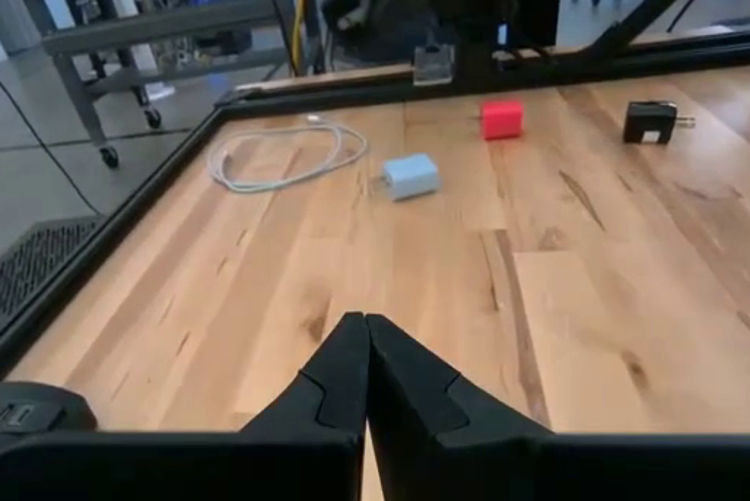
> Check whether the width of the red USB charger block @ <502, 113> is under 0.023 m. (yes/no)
no
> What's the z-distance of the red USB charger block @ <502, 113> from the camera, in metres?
0.507 m
